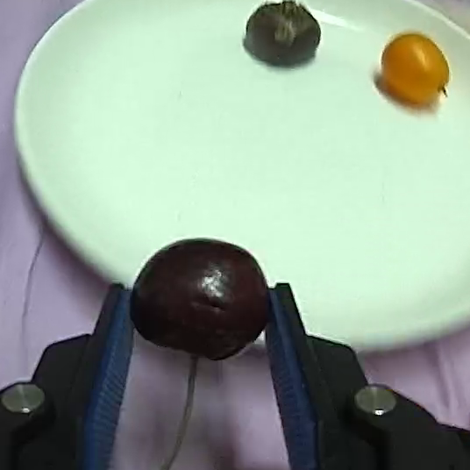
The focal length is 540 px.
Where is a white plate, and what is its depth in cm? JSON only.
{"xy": [180, 174], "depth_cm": 23.9}
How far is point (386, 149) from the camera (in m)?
0.257
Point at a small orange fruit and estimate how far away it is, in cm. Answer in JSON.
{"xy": [412, 67], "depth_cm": 26.6}
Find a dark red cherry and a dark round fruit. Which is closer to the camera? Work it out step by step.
Dark red cherry: pixel (201, 298), depth ≈ 11.0 cm
Dark round fruit: pixel (281, 32), depth ≈ 28.6 cm
Comparison: 11.0 < 28.6
Closer: dark red cherry
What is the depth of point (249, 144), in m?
0.255
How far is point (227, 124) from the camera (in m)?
0.265
